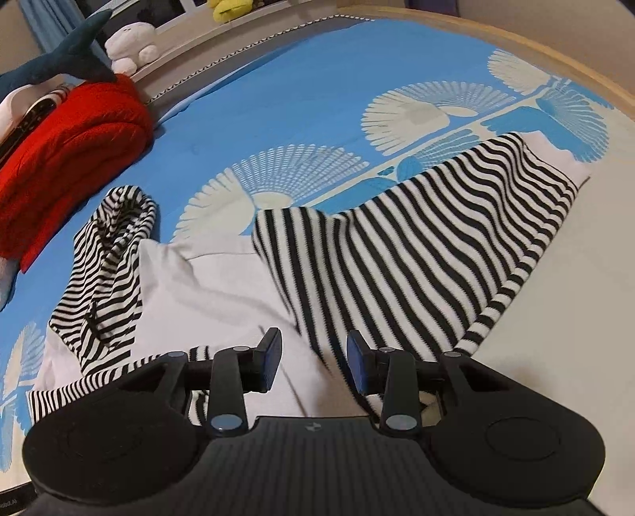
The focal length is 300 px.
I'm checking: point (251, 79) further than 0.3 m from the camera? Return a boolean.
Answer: True
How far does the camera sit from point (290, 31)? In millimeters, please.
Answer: 873 mm.
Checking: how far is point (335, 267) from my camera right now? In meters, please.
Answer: 0.257 m.
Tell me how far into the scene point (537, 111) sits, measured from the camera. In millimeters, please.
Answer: 305 mm.
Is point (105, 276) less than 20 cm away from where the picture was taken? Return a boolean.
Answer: False
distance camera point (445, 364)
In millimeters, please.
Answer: 81 mm.
